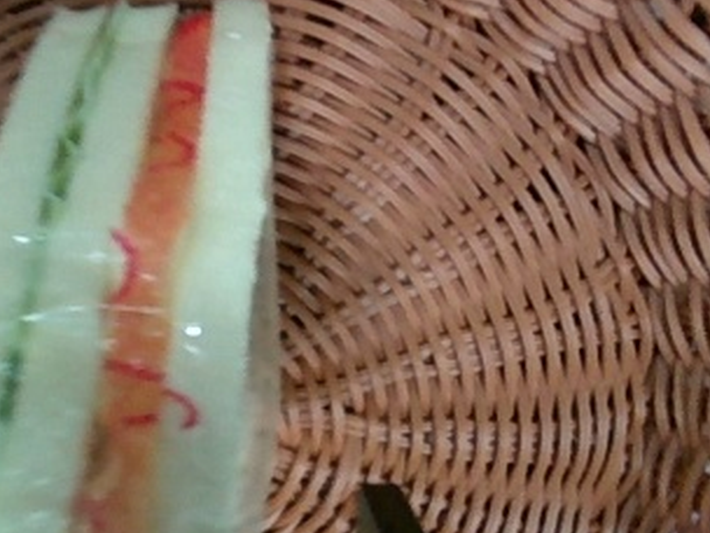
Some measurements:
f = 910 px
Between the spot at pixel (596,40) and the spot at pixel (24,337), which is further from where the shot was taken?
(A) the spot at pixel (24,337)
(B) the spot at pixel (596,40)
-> B
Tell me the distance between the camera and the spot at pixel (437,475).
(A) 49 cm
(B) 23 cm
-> B
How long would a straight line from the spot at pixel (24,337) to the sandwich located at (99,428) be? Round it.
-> 2 cm
